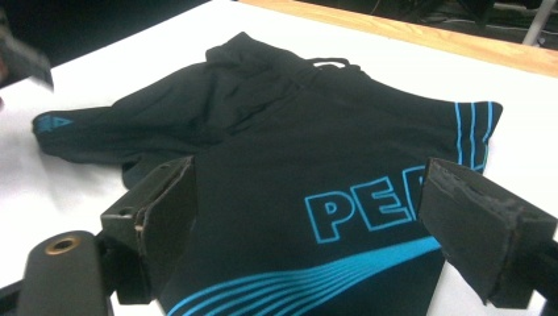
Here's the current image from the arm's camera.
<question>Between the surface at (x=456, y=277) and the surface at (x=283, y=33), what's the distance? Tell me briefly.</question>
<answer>About 15.1 in, straight-line.</answer>
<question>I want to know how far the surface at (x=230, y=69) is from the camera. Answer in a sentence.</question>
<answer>It's about 14.2 in away.</answer>
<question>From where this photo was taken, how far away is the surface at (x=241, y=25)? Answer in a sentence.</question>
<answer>I'd say 18.9 in.</answer>
